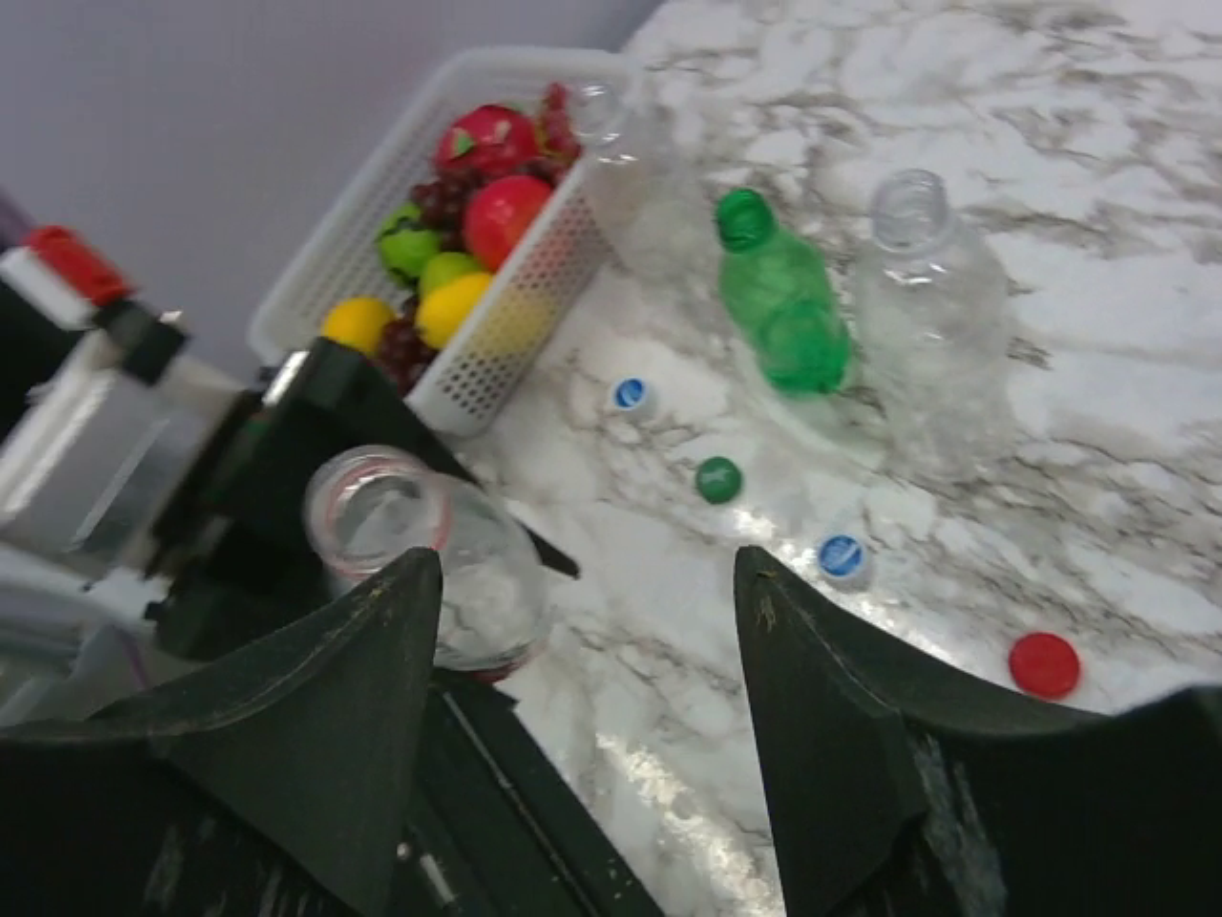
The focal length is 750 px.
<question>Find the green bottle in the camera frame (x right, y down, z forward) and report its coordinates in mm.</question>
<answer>(88, -90, 409)</answer>
